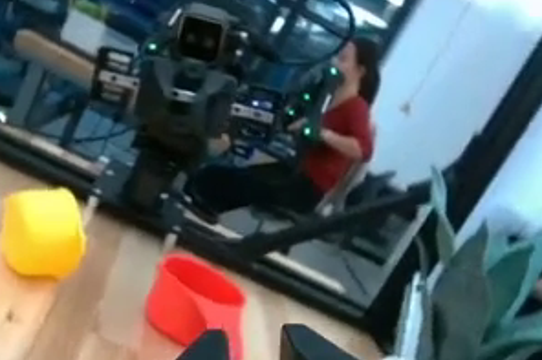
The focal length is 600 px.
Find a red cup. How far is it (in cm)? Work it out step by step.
Pixel: (195, 298)
Edges: (152, 287), (241, 321)
Size in the image = sqrt((241 - 152)^2 + (321 - 287)^2) = 95 px
Real size: about 8.7 cm
Depth = focal length * real size / size in the image = 600 * 8.7 / 95 = 54.9 cm
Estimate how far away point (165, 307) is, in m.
0.53
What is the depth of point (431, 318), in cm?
49.2
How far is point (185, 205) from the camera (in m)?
0.84
